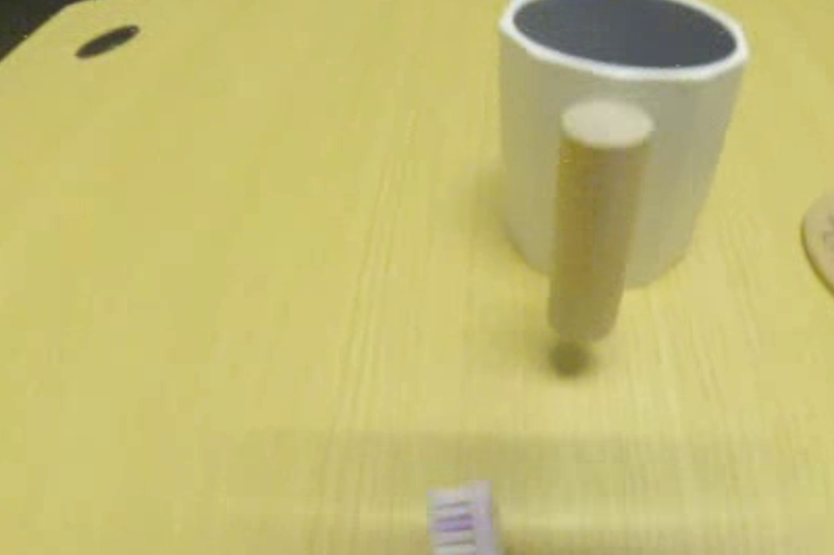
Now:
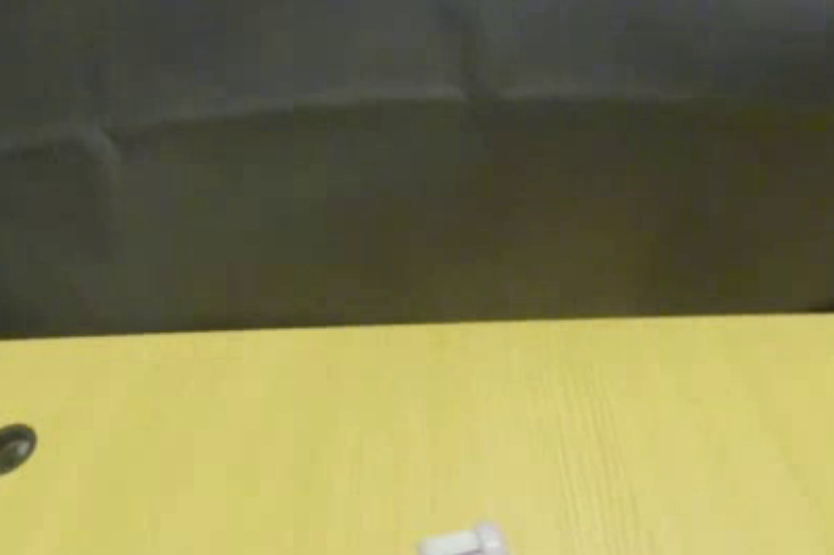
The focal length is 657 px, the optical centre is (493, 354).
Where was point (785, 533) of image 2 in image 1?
[795, 76]
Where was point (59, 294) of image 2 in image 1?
out of view
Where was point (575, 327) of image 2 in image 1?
out of view
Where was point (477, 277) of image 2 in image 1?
out of view
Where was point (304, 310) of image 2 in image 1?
out of view
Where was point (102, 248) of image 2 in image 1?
out of view
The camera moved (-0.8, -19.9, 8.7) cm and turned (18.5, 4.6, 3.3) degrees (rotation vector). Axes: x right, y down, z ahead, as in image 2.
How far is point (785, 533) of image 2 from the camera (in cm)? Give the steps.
Match in image 1: (795, 76)
Lens distortion: too large to triangulate
Estimated depth ≈ 32.8 cm
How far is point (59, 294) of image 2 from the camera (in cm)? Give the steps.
Match in image 1: out of view, so can't triangulate
Estimated depth ≈ 51.5 cm
